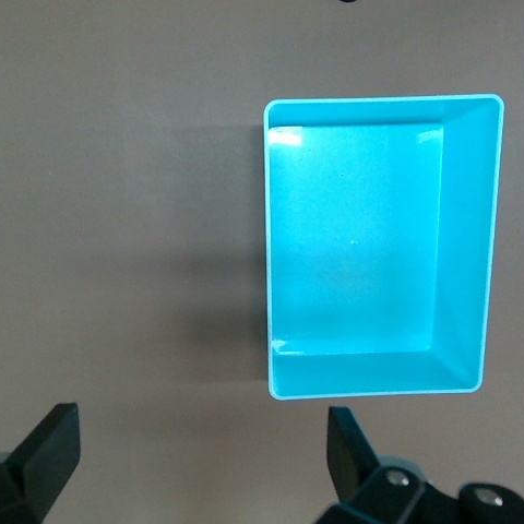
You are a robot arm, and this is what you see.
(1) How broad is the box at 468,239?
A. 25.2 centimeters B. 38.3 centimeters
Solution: A.
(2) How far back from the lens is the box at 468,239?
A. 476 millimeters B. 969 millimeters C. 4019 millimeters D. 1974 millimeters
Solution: A.
